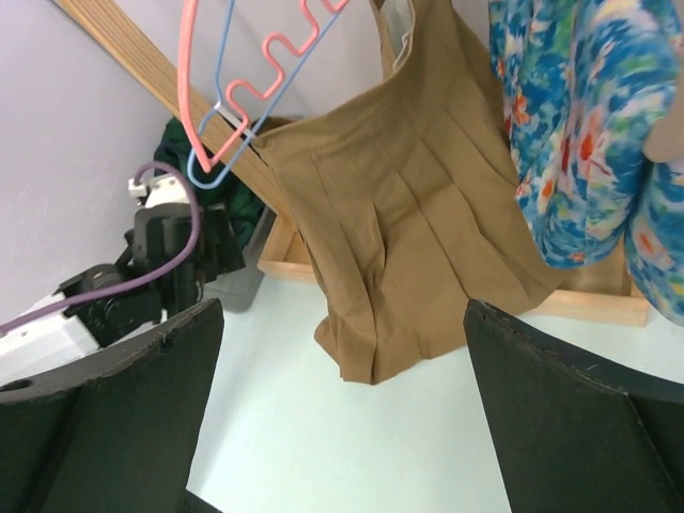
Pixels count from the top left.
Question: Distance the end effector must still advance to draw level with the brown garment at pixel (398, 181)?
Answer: 304 mm.

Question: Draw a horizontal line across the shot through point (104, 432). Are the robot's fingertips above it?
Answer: Yes.

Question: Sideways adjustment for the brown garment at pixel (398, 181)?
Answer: Right 62 mm.

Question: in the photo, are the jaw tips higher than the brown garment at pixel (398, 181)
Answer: No.

